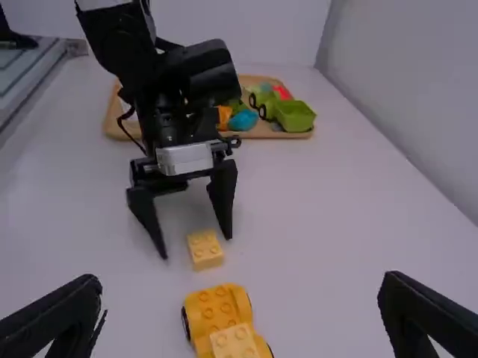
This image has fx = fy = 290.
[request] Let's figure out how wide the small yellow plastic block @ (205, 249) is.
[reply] 3.1 cm
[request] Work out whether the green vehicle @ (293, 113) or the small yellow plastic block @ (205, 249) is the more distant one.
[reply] The green vehicle
